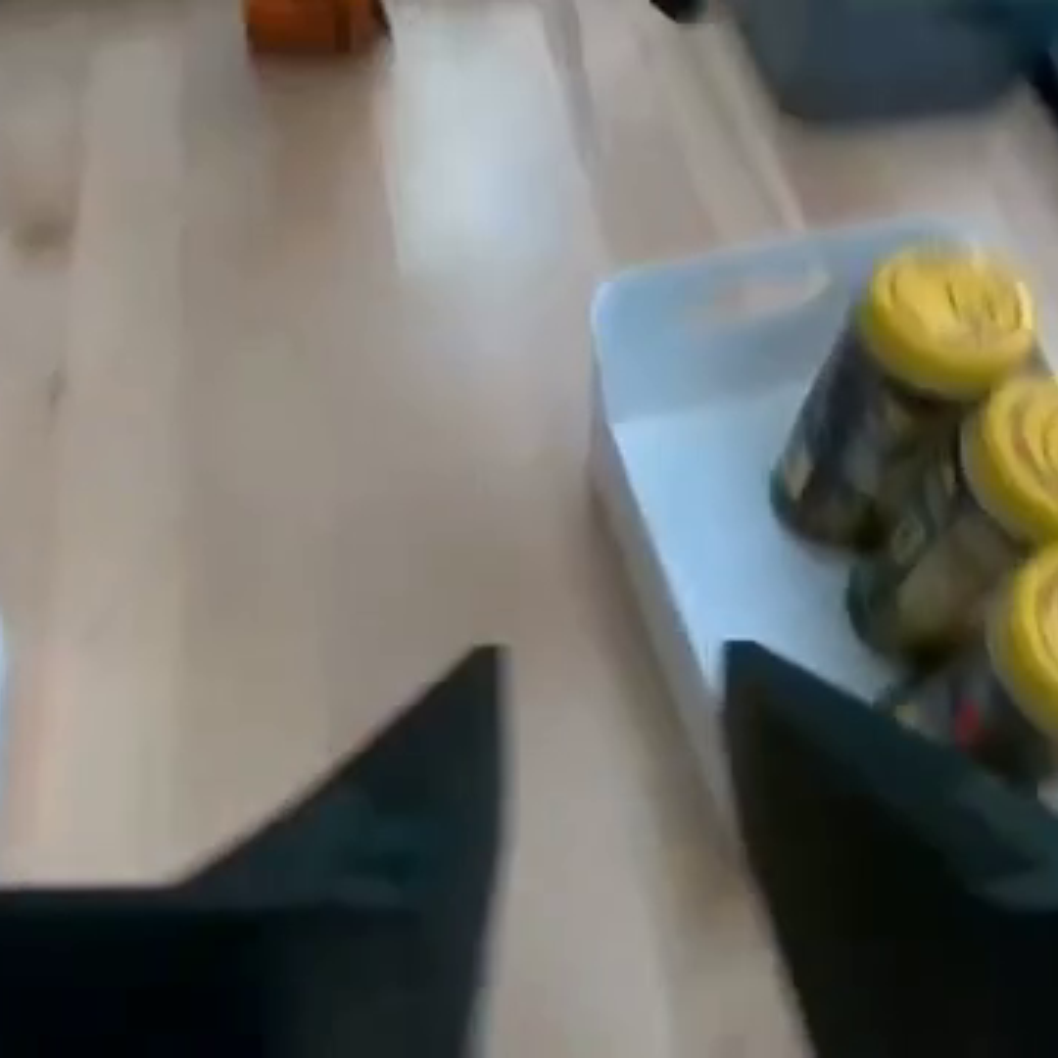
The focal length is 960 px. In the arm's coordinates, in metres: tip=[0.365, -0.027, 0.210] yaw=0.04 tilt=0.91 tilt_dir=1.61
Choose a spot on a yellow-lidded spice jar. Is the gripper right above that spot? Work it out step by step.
Yellow-lidded spice jar: at (936, 342)
Going straight down, the gripper lands at: (560, 950)
Error right in the picture ≈ 0.100 m
Error up in the picture ≈ 0.135 m
Picture right, in the arm's axes = (cos(yaw), sin(yaw)) = (cos(0.04), sin(0.04)) = (0.999, 0.040)
Picture up, in the arm's axes = (-sin(yaw), cos(yaw)) = (-0.040, 0.999)
Move = error right × picture right + error up × picture up = 0.100 × (0.999, 0.040) + 0.135 × (-0.040, 0.999) = (0.095, 0.139) m
New position = tip + move = (0.365, -0.027) + (0.095, 0.139) = (0.460, 0.112) m
Distance to move = √(0.095² + 0.139²) = 0.168 m
Lined up (within 0.02 m)? 0.168 ≥ 0.02, so no
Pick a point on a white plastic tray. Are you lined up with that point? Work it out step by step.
White plastic tray: at (718, 324)
Going straight down, the gripper lands at: (560, 950)
Error right in the picture ≈ 0.059 m
Error up in the picture ≈ 0.198 m
Picture right, in the arm's axes = (cos(yaw), sin(yaw)) = (cos(0.04), sin(0.04)) = (0.999, 0.040)
Picture up, in the arm's axes = (-sin(yaw), cos(yaw)) = (-0.040, 0.999)
Move = error right × picture right + error up × picture up = 0.059 × (0.999, 0.040) + 0.198 × (-0.040, 0.999) = (0.051, 0.200) m
New position = tip + move = (0.365, -0.027) + (0.051, 0.200) = (0.416, 0.173) m
Distance to move = √(0.051² + 0.200²) = 0.206 m
Lined up (within 0.02 m)? 0.206 ≥ 0.02, so no
